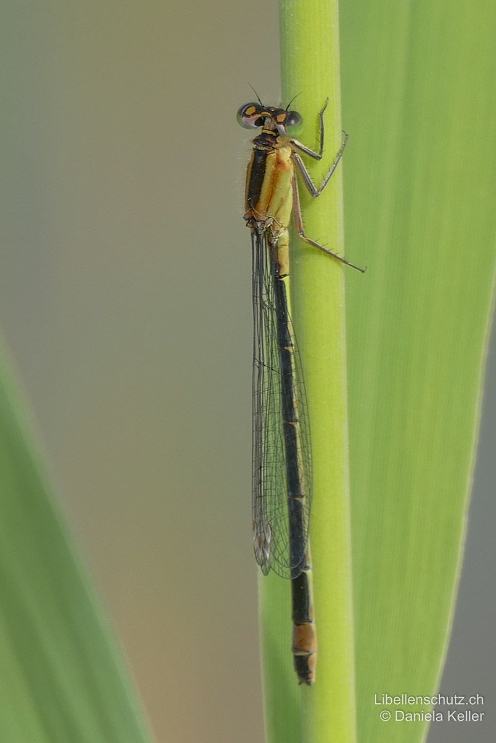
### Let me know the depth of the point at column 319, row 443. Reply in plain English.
From where the picture was taken, the point at column 319, row 443 is about 4.3cm away.

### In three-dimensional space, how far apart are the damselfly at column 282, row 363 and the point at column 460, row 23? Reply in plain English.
The 3D distance between the damselfly at column 282, row 363 and the point at column 460, row 23 comes to 2.0cm.

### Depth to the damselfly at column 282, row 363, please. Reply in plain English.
In this image, the depth of the damselfly at column 282, row 363 is roughly 5.8cm.

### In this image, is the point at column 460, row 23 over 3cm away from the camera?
yes

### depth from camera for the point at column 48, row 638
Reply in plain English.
By my estimate, the point at column 48, row 638 is 4.7cm from the camera.

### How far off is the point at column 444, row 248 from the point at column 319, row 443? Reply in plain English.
The estimated distance from the point at column 444, row 248 to the point at column 319, row 443 is 1.3cm.

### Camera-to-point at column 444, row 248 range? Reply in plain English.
The camera is separated from the point at column 444, row 248 by 4.9cm.

